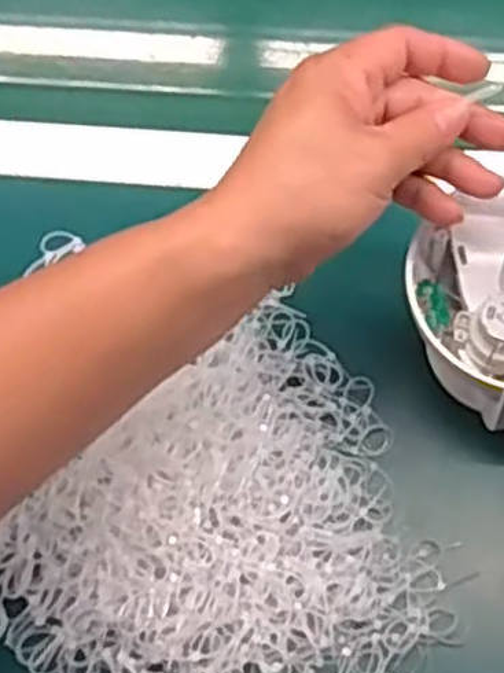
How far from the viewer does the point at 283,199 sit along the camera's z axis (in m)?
0.362

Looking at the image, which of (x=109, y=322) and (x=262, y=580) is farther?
(x=262, y=580)

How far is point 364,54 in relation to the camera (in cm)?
37.9

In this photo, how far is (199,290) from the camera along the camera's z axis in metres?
0.366

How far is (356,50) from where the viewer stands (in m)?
0.378

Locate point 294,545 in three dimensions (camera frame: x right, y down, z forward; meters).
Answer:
(0.022, 0.100, 0.459)

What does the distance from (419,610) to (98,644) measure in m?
0.152

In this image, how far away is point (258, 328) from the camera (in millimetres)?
519

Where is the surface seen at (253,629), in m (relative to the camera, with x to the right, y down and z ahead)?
(0.002, 0.135, 0.451)

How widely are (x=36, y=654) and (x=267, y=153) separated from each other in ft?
0.878

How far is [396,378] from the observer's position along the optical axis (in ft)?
1.650

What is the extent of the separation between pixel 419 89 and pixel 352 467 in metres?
0.196

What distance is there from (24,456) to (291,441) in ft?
0.485

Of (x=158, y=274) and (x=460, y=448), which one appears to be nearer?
(x=158, y=274)

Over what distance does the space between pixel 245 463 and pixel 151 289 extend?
0.464ft

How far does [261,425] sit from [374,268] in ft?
0.359

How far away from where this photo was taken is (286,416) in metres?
0.485

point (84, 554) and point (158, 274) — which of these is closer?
point (158, 274)

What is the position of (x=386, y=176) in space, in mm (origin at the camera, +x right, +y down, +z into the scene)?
(56, -66, 373)

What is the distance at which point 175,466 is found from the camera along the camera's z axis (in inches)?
18.35

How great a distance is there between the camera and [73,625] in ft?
1.524
